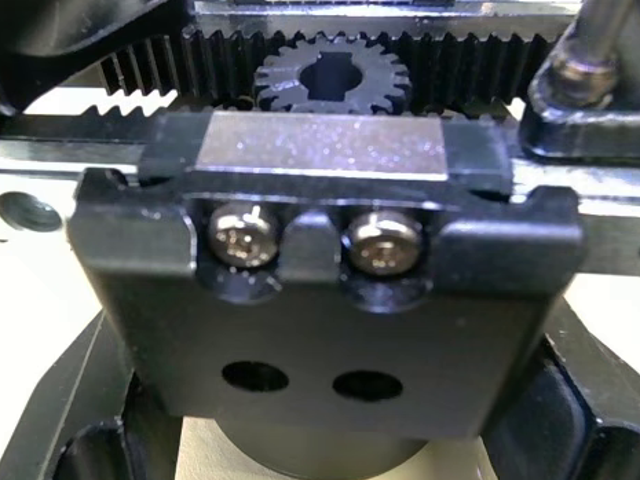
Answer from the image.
the spot at pixel (518, 451) z distance from camera - 7.1 cm
true distance the spot at pixel (28, 410) to the spot at pixel (112, 50) - 4.3 cm
the spot at pixel (215, 10) z-depth - 7.0 cm
farthest of the spot at pixel (28, 410) and the spot at pixel (0, 351) - the spot at pixel (0, 351)
true distance the spot at pixel (358, 65) to the spot at pixel (215, 10) - 2.3 cm
distance from camera to the spot at pixel (482, 51) - 6.3 cm
the spot at pixel (112, 50) depth estimate - 6.1 cm
